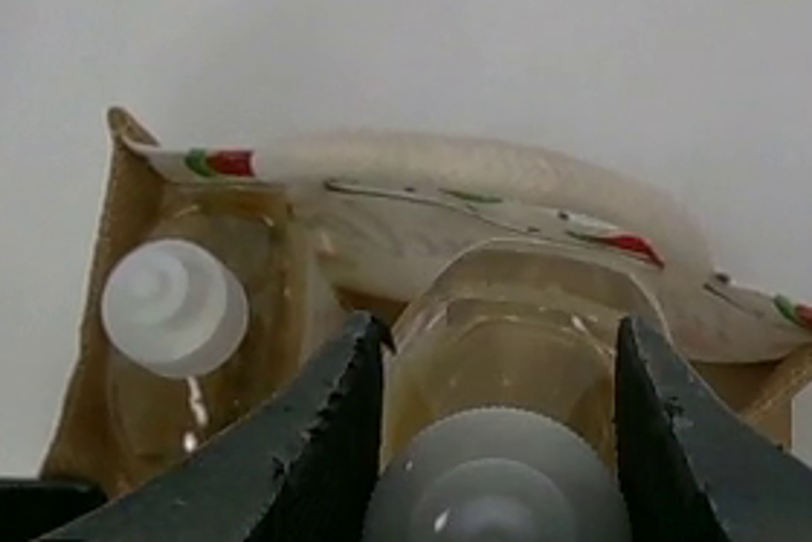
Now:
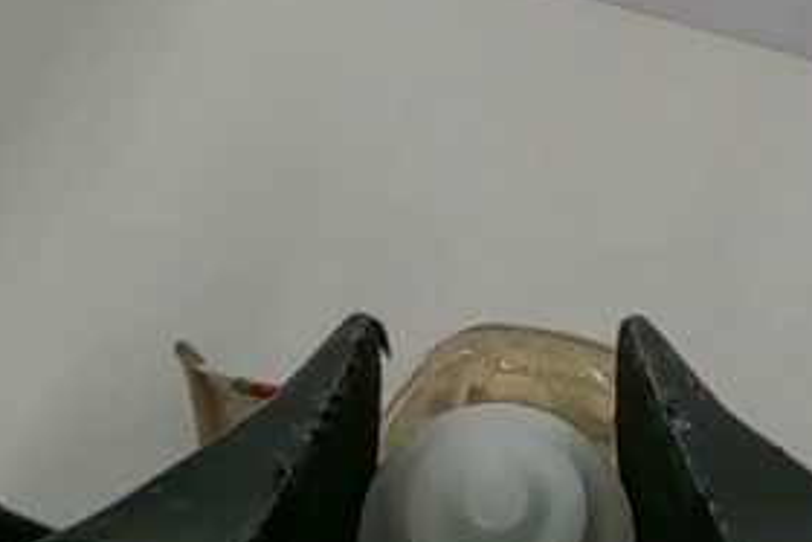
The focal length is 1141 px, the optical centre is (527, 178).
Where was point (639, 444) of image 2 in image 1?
on the gripper
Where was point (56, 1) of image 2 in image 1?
out of view
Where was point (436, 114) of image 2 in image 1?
out of view
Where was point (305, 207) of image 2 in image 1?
out of view
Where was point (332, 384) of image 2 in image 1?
on the gripper
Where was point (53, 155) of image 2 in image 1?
out of view
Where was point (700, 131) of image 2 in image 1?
out of view
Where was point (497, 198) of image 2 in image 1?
out of view
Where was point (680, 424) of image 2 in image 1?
on the gripper
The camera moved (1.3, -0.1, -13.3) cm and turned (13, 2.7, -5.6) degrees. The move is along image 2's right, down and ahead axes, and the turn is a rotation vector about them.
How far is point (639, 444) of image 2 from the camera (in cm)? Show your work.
Match in image 1: it moves with the camera, so can't triangulate
Depth ≈ 12.0 cm
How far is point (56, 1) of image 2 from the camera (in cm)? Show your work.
Match in image 1: out of view, so can't triangulate
Depth ≈ 72.1 cm
